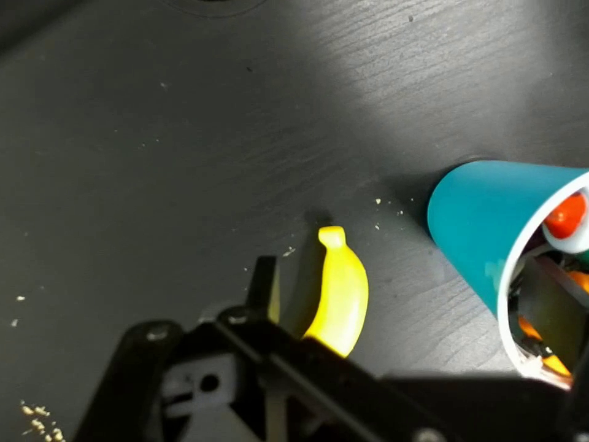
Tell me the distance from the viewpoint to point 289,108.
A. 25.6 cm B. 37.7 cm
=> A
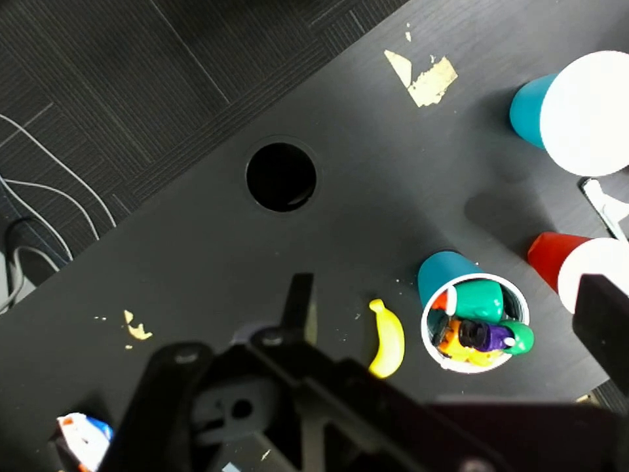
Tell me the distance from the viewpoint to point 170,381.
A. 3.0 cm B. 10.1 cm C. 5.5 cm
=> B
